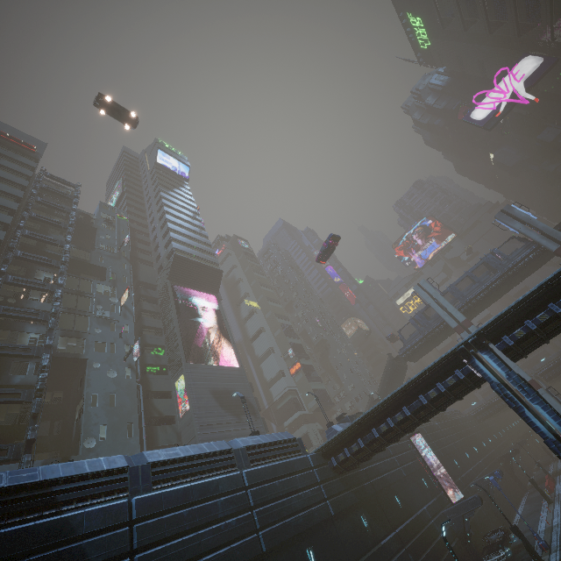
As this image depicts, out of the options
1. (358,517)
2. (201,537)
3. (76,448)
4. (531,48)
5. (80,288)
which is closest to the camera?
(201,537)

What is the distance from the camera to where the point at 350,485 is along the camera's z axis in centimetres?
2045

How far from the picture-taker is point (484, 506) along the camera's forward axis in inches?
1234

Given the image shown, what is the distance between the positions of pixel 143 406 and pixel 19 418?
364 inches

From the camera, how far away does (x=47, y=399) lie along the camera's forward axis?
2727 cm

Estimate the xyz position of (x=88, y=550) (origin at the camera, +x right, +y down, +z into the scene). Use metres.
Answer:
(-6.82, 9.59, 9.95)

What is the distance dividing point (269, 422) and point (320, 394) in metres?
11.9

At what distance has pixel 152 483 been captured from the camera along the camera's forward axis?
1328cm

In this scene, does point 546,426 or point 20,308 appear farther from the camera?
point 20,308

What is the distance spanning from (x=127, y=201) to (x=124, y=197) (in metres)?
3.42

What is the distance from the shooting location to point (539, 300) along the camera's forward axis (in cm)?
1480

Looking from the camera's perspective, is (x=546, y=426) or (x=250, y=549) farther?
(x=546, y=426)

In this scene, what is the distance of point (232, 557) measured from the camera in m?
12.6

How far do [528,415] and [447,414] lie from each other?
40.6m

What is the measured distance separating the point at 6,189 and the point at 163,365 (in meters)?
27.8

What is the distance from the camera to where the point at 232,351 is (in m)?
41.6

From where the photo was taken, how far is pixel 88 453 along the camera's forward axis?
73.6 feet

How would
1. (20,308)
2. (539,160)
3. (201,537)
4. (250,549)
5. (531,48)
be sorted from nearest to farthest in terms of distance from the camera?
(201,537) < (250,549) < (20,308) < (531,48) < (539,160)

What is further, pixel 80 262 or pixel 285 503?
pixel 80 262

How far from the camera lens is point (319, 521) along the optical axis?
16.7 metres

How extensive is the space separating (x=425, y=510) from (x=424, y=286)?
89.9 feet

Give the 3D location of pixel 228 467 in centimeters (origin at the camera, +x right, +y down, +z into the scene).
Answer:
(-298, 1071, 1605)

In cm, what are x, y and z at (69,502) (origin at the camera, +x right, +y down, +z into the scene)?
(-829, 874, 1103)
